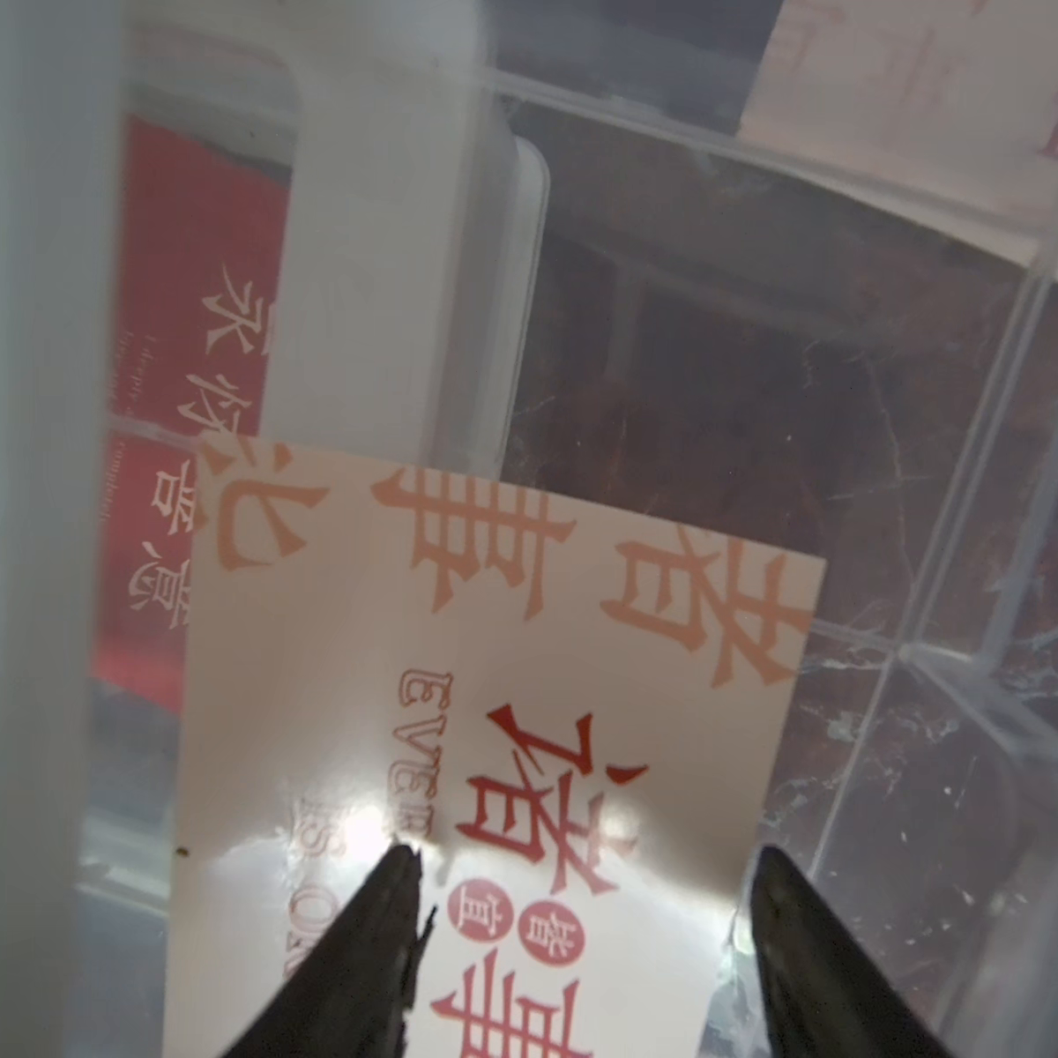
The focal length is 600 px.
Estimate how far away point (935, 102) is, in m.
0.14
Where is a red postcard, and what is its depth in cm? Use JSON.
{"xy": [192, 384], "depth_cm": 17.1}
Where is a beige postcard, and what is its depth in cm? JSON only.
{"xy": [486, 641], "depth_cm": 9.6}
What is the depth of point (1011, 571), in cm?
16.3
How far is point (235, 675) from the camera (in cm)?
9.9
